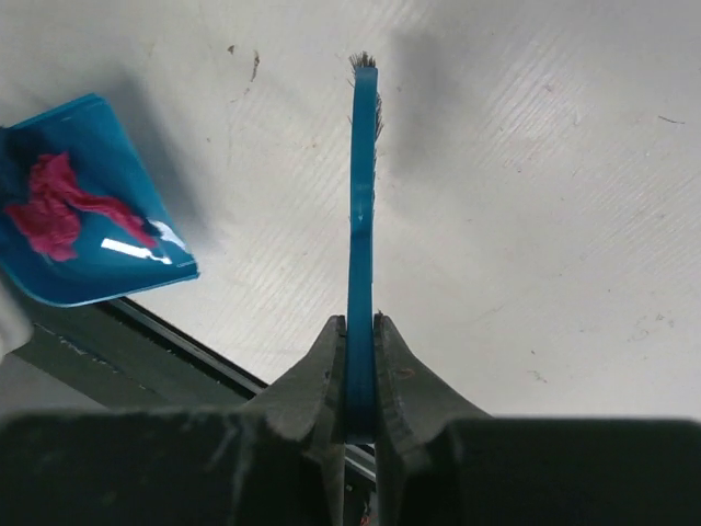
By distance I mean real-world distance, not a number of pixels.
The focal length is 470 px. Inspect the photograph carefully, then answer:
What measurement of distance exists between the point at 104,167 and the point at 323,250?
156 mm

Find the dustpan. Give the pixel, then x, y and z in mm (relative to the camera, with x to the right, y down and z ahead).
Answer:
[119,274], at (-173, 8, 356)

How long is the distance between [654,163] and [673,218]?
1.50 inches

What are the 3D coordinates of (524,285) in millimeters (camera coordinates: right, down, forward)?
(116, 14, 315)

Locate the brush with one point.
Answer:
(363, 197)

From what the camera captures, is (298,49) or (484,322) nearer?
(298,49)

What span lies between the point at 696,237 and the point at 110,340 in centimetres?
47.1

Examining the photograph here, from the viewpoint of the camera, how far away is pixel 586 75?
0.24 metres

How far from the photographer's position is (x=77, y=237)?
33.3 centimetres

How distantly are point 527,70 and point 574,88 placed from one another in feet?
0.09

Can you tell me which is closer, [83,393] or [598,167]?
[598,167]

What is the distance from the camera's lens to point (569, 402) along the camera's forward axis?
36.2 centimetres

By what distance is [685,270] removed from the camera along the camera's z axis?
0.28 meters

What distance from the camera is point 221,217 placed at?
1.119 ft

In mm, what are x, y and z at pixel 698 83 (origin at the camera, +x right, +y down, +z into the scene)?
(176, -91, 233)

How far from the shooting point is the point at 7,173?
29.1 cm

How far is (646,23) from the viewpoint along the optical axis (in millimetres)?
225

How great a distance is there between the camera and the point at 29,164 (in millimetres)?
303

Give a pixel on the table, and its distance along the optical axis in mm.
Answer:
[612,219], 279 mm
